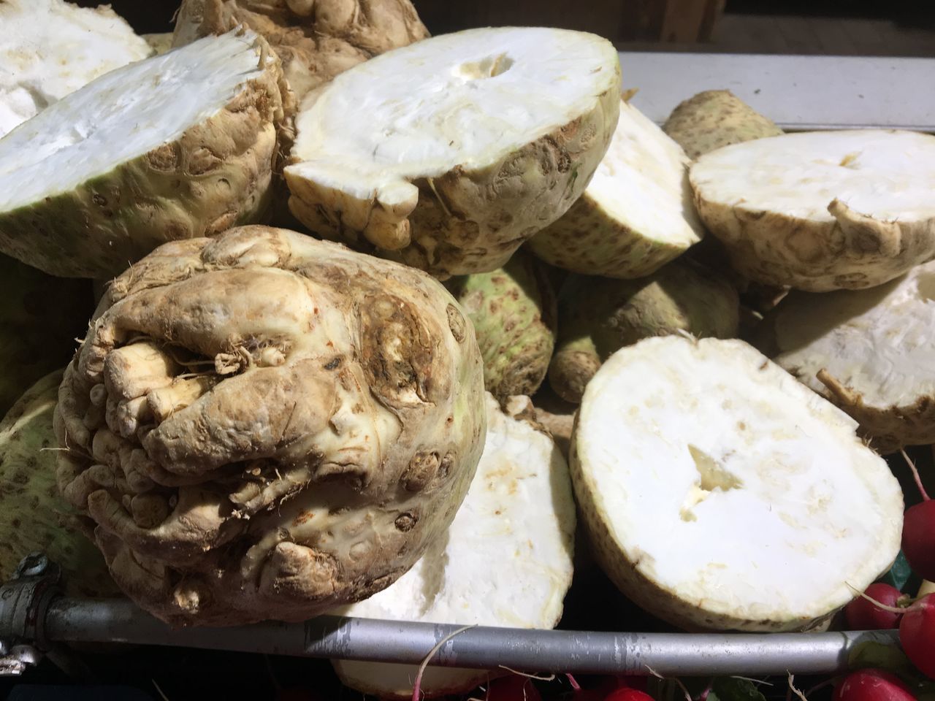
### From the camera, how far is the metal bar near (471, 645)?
Depth: 28.5 cm.

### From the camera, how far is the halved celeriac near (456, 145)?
Depth: 30.6 cm.

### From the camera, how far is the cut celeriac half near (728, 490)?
Depth: 35.3 cm.

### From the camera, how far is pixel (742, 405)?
Depth: 37.4 cm.

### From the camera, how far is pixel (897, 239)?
Depth: 36.0 cm.

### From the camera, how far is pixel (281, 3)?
Depth: 35.9 cm.

